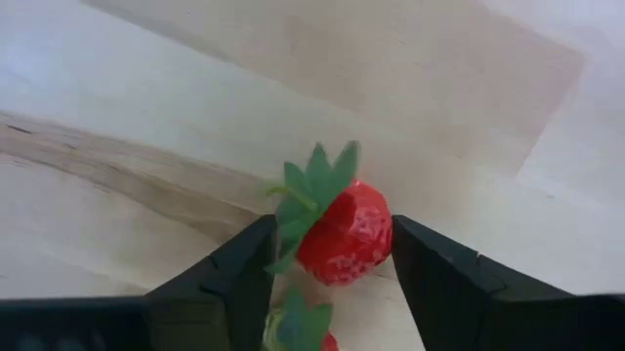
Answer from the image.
[request] distance the spot at pixel (395, 21) and the spot at pixel (346, 136)
Options: 8 millimeters | 17 millimeters | 37 millimeters
[reply] 37 millimeters
[request] What is the direct line distance between the spot at pixel (241, 100) and the spot at pixel (39, 150)?
Options: 205 millimeters | 70 millimeters | 120 millimeters | 41 millimeters
[reply] 70 millimeters
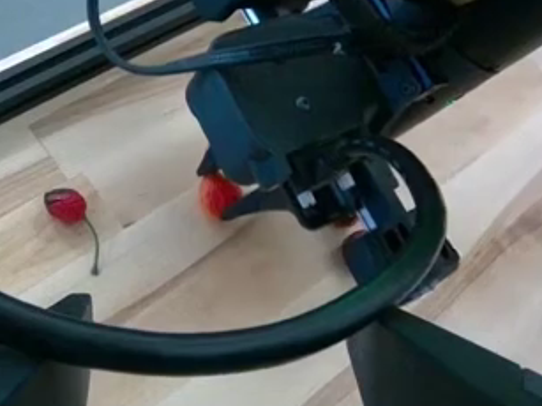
[request] distance the spot at pixel (62, 15) and the spot at pixel (355, 348)
Options: 2234 millimeters | 1505 millimeters
[reply] 1505 millimeters
[request] What is the direct line distance between the spot at pixel (240, 376) and the spot at pixel (62, 13)?
Options: 1359 millimeters | 2584 millimeters
[reply] 1359 millimeters
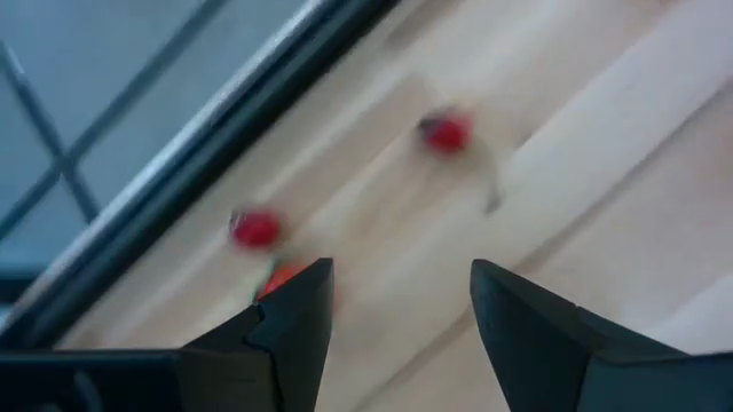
[request] distance the spot at pixel (236, 64) and the spot at pixel (645, 203)
Options: 616 millimeters | 281 millimeters | 1348 millimeters
[reply] 1348 millimeters
[request] What is the direct line distance between the spot at pixel (606, 169) and the spot at pixel (493, 180)?
Options: 46 millimeters | 25 millimeters
[reply] 46 millimeters
